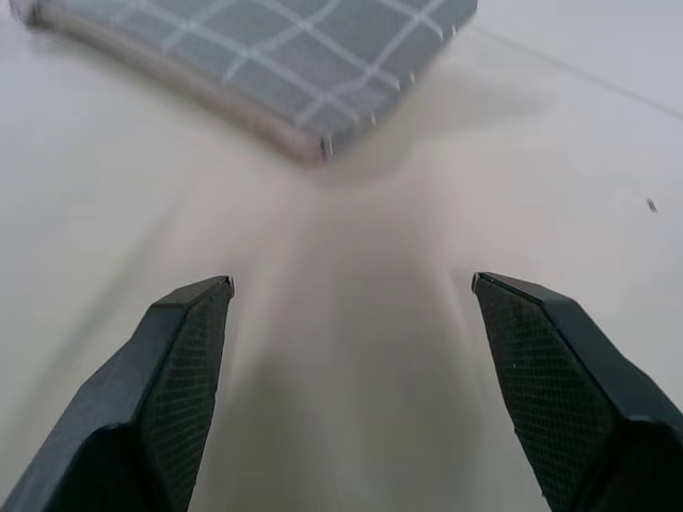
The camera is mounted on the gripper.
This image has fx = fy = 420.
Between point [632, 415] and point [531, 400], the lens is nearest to point [632, 415].
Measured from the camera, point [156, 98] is 15.6 cm away.
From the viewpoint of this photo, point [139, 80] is 16.0 cm away.
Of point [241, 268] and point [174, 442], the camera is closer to point [174, 442].
